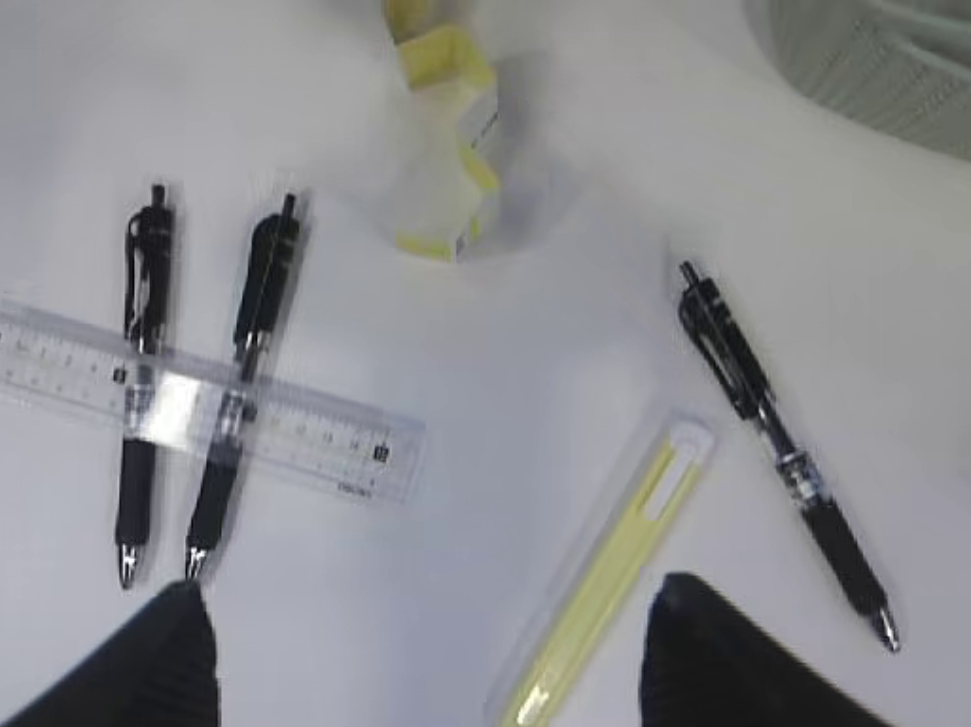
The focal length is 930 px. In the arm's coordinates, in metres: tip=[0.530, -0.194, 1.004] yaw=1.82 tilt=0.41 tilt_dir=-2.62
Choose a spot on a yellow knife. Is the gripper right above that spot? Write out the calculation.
Yellow knife: pixel (606, 582)
Where the gripper would land: (480, 459)
Offset right in the picture ~ 0.044 m
Offset up in the picture ~ -0.042 m
Picture right, in the arm's axes = (cos(yaw), sin(yaw)) = (cos(1.82), sin(1.82)) = (-0.247, 0.969)
Picture up, in the arm's axes = (-sin(yaw), cos(yaw)) = (-0.969, -0.247)
Move = offset right * picture right + offset up * picture up = 0.044 * (-0.247, 0.969) + (-0.042) * (-0.969, -0.247) = (0.030, 0.053) m
Target = tip + move = (0.530, -0.194) + (0.030, 0.053) = (0.560, -0.141) m
Length of the move = sqrt(0.030**2 + 0.053**2) = 0.061 m
Lined up (within 0.02 m)? 0.061 >= 0.02, so no
